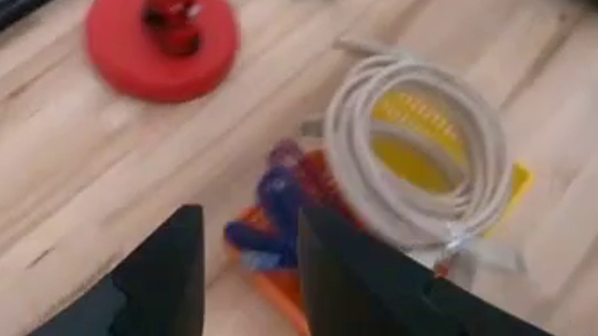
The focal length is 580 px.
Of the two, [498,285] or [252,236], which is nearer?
[252,236]

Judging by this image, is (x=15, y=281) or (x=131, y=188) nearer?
(x=15, y=281)

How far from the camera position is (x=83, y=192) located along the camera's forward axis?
0.465 metres

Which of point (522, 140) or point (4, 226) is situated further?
point (522, 140)

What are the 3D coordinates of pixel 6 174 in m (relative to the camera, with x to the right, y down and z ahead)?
(-0.245, 0.006, 0.453)

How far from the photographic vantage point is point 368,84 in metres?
0.435

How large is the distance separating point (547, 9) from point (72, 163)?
0.547 m

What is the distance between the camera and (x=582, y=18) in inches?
27.56

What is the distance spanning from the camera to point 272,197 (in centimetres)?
41.3

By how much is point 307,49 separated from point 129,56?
0.599 ft

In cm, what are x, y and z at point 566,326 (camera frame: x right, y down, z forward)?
(21.7, 13.0, 52.8)

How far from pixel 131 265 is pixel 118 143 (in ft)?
1.433

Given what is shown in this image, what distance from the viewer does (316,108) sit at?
0.559 metres

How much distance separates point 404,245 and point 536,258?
0.639ft

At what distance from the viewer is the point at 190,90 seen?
51.5 cm

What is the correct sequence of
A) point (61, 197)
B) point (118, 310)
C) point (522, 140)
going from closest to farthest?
point (118, 310) → point (61, 197) → point (522, 140)

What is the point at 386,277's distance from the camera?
7.7cm

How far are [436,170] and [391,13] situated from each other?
0.215m

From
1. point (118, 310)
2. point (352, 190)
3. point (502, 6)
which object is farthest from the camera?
point (502, 6)

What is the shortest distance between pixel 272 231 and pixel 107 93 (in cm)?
20.6

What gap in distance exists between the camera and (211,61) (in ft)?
1.711

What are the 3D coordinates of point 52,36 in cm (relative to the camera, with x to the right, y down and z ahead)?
(-23.6, -12.6, 51.8)

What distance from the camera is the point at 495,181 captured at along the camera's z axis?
454 millimetres
